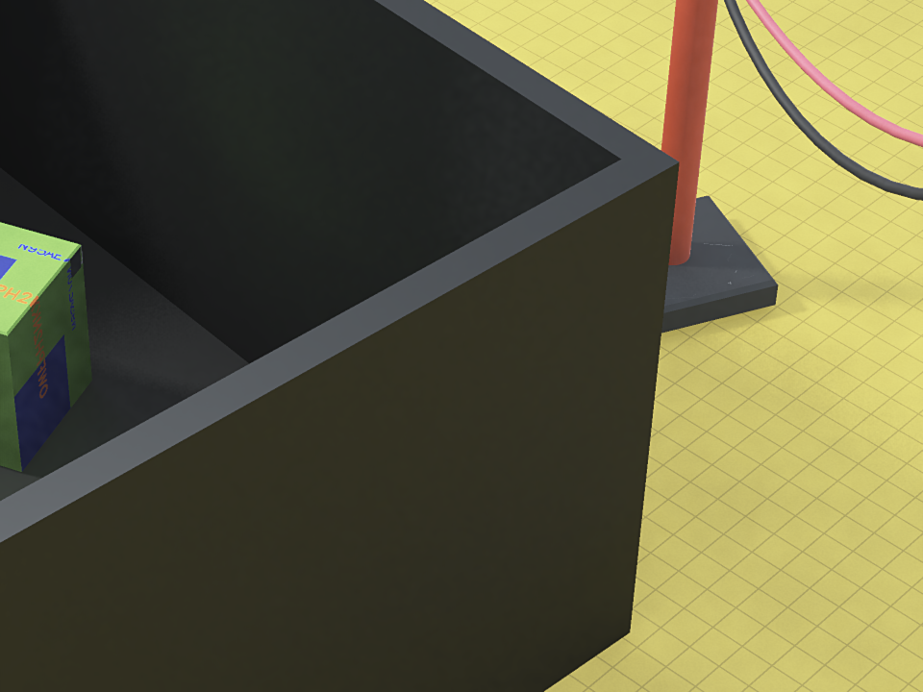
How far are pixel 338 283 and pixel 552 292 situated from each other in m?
0.20

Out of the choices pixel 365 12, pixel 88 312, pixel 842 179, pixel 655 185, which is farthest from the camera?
pixel 842 179

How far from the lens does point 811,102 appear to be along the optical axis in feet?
4.14

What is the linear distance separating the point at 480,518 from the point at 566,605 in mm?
86

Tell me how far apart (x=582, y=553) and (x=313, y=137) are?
186 mm

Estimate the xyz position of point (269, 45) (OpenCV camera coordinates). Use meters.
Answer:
(-0.071, -0.111, 0.984)

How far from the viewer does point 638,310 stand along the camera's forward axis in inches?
34.79

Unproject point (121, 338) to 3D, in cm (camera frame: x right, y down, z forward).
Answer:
(-14.2, -0.3, 111.2)

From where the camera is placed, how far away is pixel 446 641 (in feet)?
2.97

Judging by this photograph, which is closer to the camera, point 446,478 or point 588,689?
point 446,478

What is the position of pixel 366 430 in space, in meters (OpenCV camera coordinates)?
(-0.029, 0.026, 0.808)

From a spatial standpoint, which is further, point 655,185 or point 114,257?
point 114,257

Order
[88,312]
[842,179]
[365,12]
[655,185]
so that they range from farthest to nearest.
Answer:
[842,179] → [88,312] → [365,12] → [655,185]

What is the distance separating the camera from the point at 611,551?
3.134 ft

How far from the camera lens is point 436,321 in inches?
31.67

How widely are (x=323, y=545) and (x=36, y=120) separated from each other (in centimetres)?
39.2

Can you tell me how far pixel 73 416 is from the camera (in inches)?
42.30

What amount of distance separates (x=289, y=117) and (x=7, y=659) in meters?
0.31

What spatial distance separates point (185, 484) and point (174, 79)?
324mm

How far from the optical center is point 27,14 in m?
1.12

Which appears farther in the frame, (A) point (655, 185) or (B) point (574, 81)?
(B) point (574, 81)

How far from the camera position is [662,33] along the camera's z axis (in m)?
1.30

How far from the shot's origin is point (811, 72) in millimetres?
980
